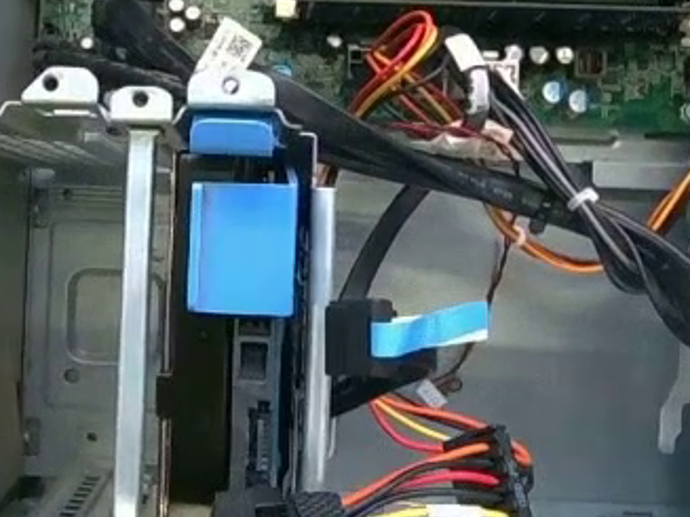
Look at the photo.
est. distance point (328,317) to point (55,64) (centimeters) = 14.8
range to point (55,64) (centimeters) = 25.4
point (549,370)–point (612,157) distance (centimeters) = 8.4
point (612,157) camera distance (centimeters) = 32.9
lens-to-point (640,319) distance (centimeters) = 34.0
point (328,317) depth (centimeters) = 16.1
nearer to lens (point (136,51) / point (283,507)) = point (283,507)
